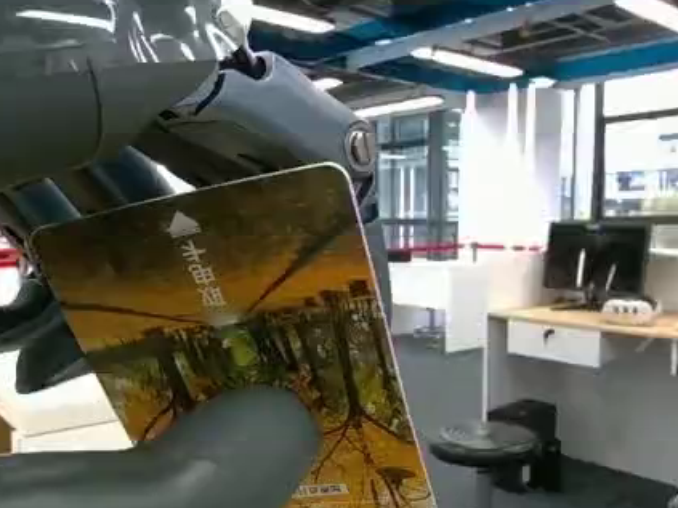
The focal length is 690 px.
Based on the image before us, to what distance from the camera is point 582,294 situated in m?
2.650

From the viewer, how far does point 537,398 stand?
8.753ft

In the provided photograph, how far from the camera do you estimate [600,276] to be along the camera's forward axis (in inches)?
102.42

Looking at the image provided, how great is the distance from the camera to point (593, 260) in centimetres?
263.1
